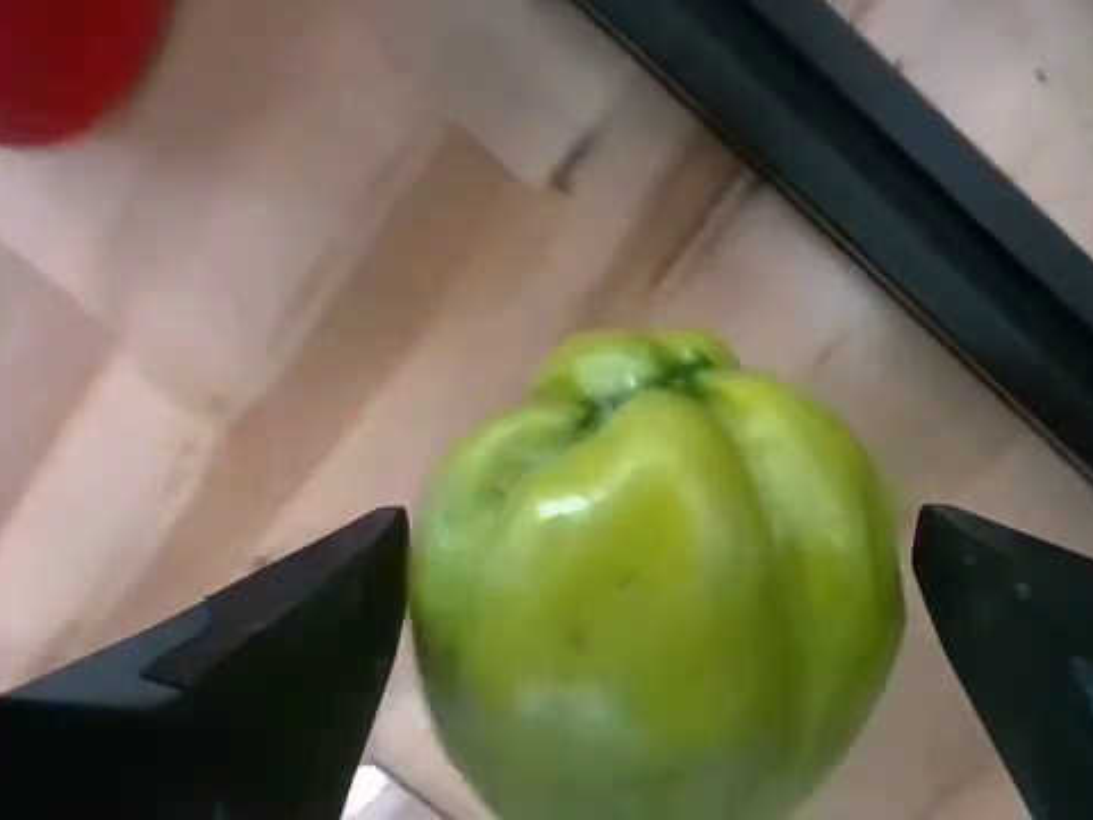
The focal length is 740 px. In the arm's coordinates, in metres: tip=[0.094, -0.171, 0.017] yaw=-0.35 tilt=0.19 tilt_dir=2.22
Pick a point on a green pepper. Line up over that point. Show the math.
Green pepper: at (659, 559)
Going straight down, the gripper lands at: (680, 540)
Error right in the image ~ -0.001 m
Error up in the image ~ 0.008 m, after correcting for the viewing angle (in raw pixels, the point is below the landing spot)
Image right, in the arm's axes = (cos(yaw), sin(yaw)) = (cos(-0.35), sin(-0.35)) = (0.939, -0.343)
Image up, in the arm's axes = (-sin(yaw), cos(yaw)) = (0.343, 0.939)
Move = error right * image right + error up * image up = -0.001 * (0.939, -0.343) + 0.008 * (0.343, 0.939) = (0.002, 0.008) m
Goal = tip + move = (0.094, -0.171) + (0.002, 0.008) = (0.096, -0.163) m
Distance to move = sqrt(0.002**2 + 0.008**2) = 0.008 m
Lined up before moving (within 0.02 m)? 0.008 < 0.02, so yes
